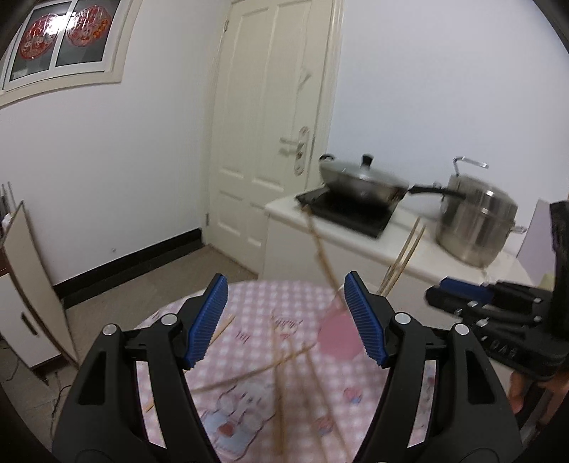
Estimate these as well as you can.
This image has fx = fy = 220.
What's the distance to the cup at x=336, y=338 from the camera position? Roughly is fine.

11 inches

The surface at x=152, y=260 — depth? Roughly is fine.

57 inches

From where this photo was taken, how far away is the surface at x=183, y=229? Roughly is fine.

65 inches

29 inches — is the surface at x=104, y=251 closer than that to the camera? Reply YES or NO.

NO

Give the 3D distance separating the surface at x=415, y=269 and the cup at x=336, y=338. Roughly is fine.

12 inches

